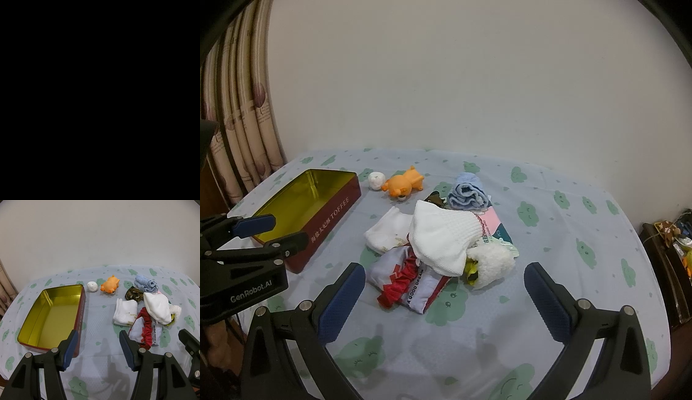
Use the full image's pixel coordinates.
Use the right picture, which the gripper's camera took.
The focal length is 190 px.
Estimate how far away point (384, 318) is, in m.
0.189
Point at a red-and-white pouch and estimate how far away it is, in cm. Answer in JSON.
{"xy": [412, 283], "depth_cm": 21.0}
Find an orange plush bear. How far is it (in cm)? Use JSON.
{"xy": [405, 185], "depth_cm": 35.6}
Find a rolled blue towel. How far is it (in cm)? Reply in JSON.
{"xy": [468, 194], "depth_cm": 28.7}
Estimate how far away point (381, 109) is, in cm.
49.6
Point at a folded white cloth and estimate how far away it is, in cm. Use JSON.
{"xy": [387, 231], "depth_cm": 27.6}
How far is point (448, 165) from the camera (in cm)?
48.4
